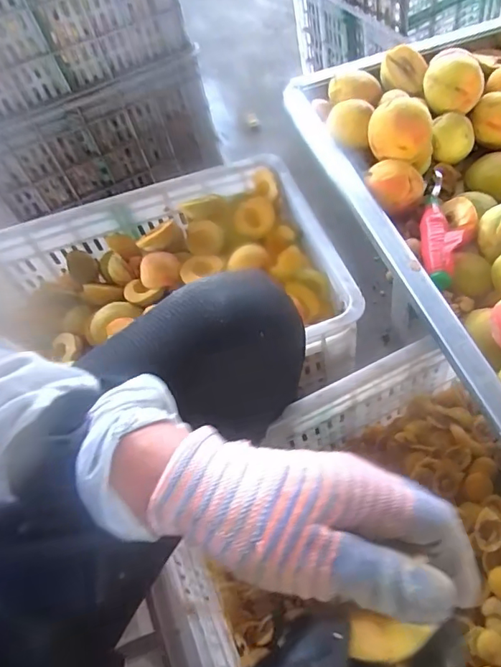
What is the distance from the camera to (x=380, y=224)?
1.465 feet

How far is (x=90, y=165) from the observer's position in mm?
1110

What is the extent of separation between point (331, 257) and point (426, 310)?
301 millimetres

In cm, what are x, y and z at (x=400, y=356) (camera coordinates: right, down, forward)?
(17.9, 2.8, 58.3)

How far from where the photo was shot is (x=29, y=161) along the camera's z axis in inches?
42.45

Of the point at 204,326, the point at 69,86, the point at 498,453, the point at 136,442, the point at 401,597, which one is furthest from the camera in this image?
the point at 69,86

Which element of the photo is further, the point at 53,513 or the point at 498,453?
the point at 498,453

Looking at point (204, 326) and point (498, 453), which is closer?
point (204, 326)

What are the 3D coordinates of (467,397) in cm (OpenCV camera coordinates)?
(29.7, 8.8, 66.1)

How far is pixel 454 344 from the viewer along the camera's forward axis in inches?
14.78

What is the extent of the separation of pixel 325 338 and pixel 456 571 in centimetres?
42.6

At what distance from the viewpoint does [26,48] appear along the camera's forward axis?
0.955m

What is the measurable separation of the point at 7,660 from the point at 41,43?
95.6 centimetres

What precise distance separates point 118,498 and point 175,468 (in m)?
0.037

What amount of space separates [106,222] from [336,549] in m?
0.735

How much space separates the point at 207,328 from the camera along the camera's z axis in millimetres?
400

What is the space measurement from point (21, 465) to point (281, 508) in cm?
13.0

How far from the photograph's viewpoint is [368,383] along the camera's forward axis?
0.578 metres

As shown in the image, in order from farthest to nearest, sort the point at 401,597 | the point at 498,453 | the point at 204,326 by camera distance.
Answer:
the point at 498,453 > the point at 204,326 > the point at 401,597

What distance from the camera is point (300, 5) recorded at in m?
1.260

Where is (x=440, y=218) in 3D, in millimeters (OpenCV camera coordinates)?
(178, -107, 455)

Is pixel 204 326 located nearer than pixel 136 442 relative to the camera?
No

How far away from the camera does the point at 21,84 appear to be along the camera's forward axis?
0.982 metres
